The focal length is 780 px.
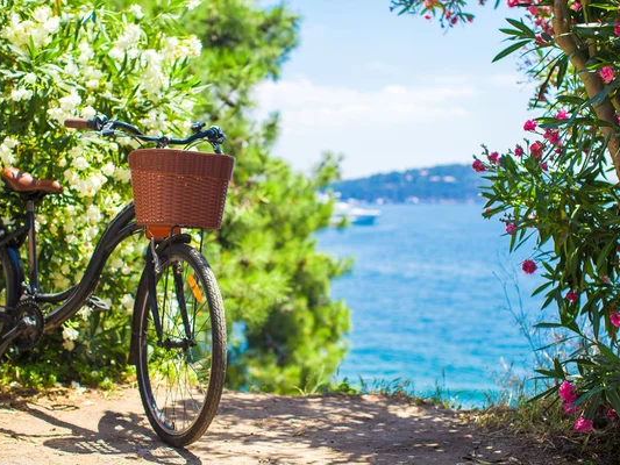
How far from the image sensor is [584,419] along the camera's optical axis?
287 cm

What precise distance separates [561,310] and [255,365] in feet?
30.9

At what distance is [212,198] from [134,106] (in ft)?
4.69

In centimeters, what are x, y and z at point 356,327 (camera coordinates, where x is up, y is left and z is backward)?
(-395, -194, -3240)

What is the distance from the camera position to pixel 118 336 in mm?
4268

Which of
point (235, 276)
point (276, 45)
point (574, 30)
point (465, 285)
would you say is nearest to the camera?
point (574, 30)

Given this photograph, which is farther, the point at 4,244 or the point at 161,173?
the point at 4,244

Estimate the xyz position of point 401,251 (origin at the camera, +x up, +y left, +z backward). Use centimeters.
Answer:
(-154, -739, -6254)

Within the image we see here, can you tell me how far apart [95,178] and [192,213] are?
47.1 inches

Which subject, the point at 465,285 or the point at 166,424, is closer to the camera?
the point at 166,424

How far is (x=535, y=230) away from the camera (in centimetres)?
309

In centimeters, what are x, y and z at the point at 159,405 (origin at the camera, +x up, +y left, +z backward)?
(-82, 71, -368)

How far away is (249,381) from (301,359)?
971mm

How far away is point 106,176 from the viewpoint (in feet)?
13.4

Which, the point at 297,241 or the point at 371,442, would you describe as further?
the point at 297,241

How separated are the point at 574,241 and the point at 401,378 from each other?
1943mm

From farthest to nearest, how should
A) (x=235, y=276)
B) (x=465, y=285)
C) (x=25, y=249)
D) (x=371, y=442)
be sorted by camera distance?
(x=465, y=285) → (x=235, y=276) → (x=25, y=249) → (x=371, y=442)

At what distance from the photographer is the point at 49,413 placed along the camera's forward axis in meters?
3.58

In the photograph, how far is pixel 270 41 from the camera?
12.3m

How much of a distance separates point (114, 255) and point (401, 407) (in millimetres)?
1740

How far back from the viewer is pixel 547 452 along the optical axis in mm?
3034

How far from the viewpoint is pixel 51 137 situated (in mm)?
3964

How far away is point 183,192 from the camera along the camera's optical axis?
286cm
